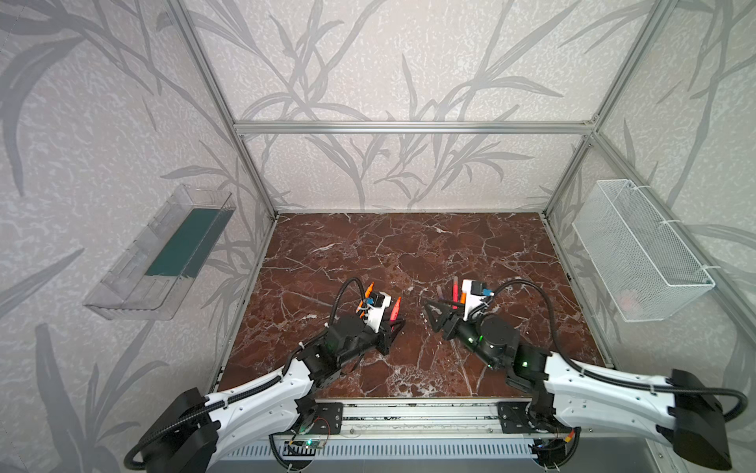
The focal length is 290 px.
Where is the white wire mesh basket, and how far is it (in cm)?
(646, 268), 64.2 cm
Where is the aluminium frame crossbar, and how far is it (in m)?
(373, 127), 0.975 m
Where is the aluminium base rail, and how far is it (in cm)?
(514, 421), 74.5 cm
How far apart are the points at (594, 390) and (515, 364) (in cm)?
13.4
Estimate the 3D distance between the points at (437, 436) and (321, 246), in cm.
73.2
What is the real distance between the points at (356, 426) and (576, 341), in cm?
69.2
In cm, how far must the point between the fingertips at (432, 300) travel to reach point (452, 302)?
5.1
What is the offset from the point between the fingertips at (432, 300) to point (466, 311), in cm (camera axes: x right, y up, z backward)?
6.6, -0.6, 8.5
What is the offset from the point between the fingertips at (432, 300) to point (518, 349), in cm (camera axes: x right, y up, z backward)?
16.6, -7.2, 12.7
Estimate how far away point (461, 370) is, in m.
0.834
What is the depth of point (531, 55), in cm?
82.7
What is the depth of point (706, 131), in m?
0.644
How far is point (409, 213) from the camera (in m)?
1.236
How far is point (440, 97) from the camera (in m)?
0.918
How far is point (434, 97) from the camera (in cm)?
91.9
